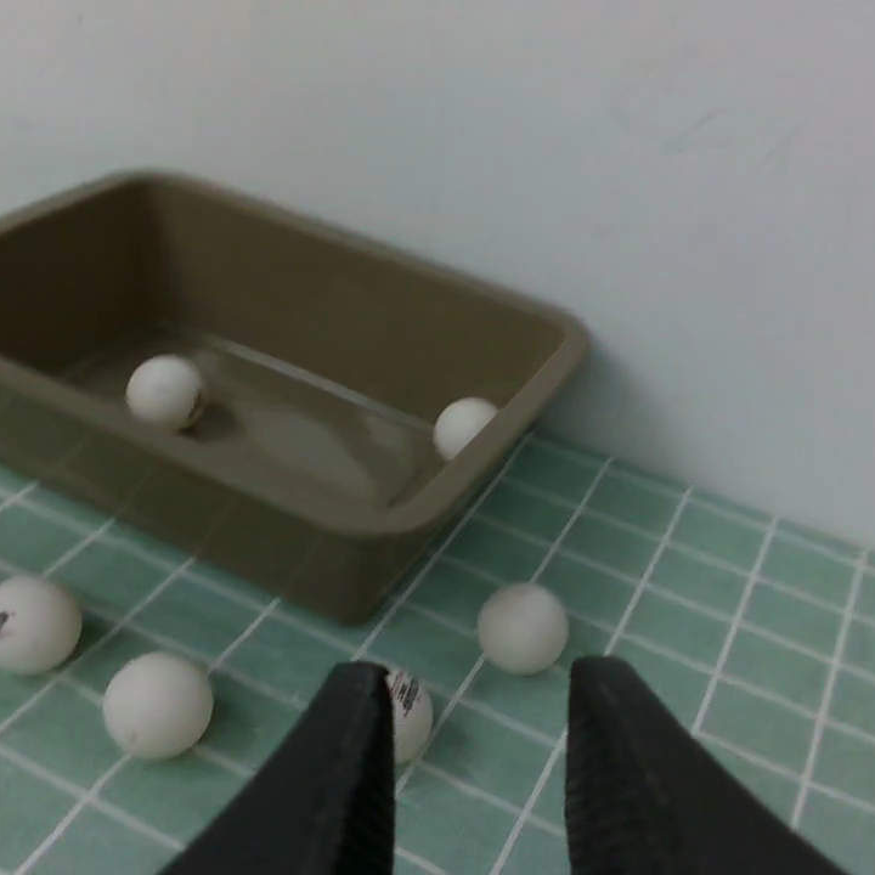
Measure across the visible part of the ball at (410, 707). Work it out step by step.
Actual size ~ 3.3 cm
Edges: (407, 671), (416, 757)
Size in the image = sqrt((416 - 407)**2 + (757 - 671)**2) = 86 px
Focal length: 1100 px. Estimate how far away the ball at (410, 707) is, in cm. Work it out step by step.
Depth = focal length * actual size / size in the image = 1100 * 3.3 / 86 = 42.2 cm
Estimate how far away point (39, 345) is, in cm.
62.8
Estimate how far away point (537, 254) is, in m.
0.597
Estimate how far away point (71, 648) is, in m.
0.460
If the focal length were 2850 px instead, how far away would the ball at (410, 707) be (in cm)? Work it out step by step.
Depth = focal length * actual size / size in the image = 2850 * 3.3 / 86 = 109.4 cm
